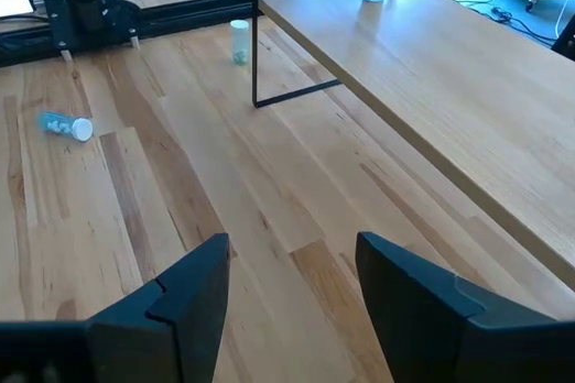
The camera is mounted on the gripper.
- side shift to align with the light blue bottle at (75, 128): Left by 23.9 cm
- TCP advance needed to reach the light blue bottle at (75, 128): 32.6 cm
